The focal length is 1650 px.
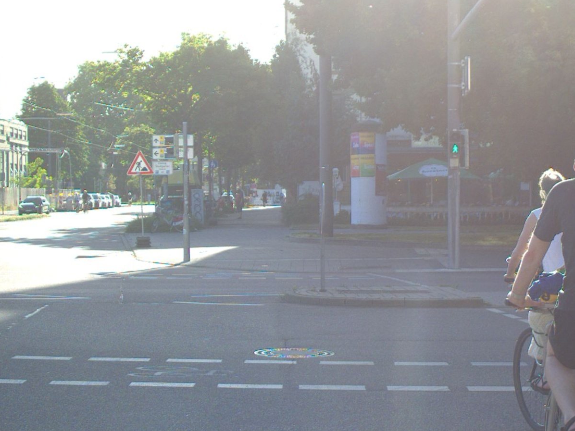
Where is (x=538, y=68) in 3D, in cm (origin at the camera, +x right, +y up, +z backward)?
(621, 362, -4084)

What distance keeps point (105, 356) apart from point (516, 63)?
27.4 m

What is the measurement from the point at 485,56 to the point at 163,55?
38.9 metres

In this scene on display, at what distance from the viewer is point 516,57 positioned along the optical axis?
4105cm

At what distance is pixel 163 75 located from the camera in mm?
73174

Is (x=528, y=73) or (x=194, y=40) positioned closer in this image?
(x=528, y=73)

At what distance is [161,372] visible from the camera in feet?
46.4

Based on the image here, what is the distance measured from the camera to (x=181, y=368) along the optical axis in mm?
14510

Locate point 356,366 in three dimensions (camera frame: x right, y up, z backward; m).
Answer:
(0.63, -1.35, -14.83)

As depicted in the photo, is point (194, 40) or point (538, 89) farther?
point (194, 40)

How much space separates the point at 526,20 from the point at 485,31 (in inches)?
42.1

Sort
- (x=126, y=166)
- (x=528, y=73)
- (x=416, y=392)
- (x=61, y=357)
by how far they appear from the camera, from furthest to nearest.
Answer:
(x=126, y=166) > (x=528, y=73) > (x=61, y=357) > (x=416, y=392)

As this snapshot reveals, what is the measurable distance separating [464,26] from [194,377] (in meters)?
29.3

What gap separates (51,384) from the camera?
518 inches

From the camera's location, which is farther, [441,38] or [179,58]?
[179,58]

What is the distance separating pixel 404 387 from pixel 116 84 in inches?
2503

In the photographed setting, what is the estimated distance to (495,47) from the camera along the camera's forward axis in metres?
41.9

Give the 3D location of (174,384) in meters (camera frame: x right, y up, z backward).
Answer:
(-0.92, -1.36, -13.39)

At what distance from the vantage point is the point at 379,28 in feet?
144

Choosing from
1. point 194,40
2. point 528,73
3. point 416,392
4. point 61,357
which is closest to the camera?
point 416,392

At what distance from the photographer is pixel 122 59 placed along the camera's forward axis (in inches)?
2973

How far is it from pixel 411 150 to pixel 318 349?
2431 inches

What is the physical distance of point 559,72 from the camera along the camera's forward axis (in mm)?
41170
